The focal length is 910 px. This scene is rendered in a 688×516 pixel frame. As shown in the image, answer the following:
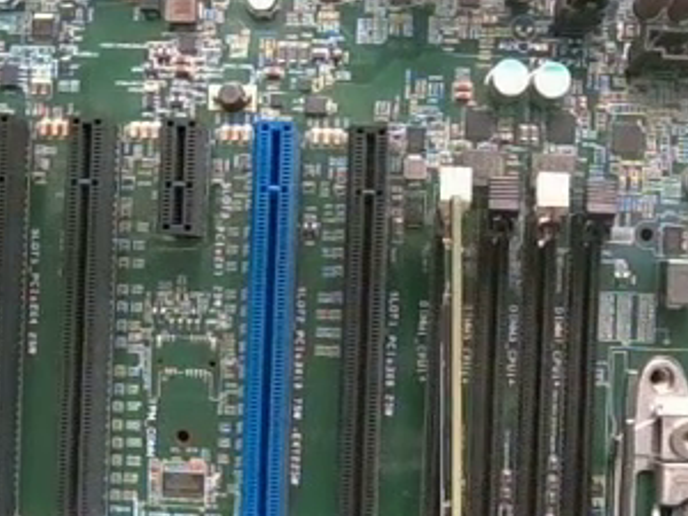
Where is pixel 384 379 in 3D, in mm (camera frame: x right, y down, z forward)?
(9, 27, 202)

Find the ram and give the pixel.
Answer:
(459, 427)

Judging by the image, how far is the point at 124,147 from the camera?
0.688 ft

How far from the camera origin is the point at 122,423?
207 mm

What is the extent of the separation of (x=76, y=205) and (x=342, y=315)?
63mm

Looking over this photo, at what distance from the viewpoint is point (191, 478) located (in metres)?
0.205

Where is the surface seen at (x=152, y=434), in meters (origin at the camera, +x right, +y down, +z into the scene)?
(-0.043, 0.040, 0.206)

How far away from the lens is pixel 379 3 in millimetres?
208

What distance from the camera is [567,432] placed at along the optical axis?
0.649 feet

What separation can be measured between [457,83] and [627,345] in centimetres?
7.1

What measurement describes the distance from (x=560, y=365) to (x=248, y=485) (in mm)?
73

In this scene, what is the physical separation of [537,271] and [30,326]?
0.115m

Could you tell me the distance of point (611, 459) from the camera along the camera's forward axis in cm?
19.8

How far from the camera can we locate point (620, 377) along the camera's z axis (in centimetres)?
20.0

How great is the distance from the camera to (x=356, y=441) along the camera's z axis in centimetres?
19.8
